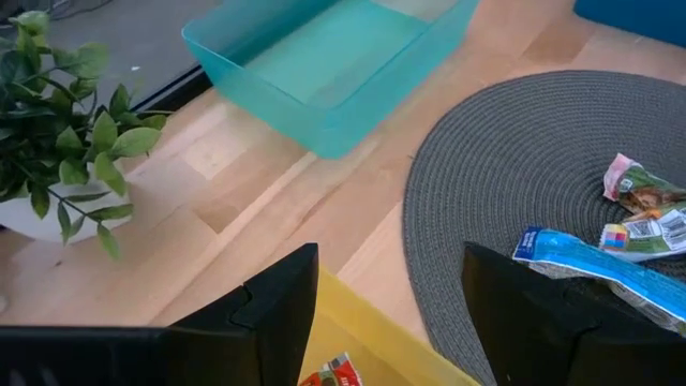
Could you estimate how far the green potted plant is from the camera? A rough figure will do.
19 centimetres
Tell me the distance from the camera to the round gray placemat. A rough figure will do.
30 centimetres
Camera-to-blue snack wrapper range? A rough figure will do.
22 centimetres
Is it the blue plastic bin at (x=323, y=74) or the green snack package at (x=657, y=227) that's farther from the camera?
the blue plastic bin
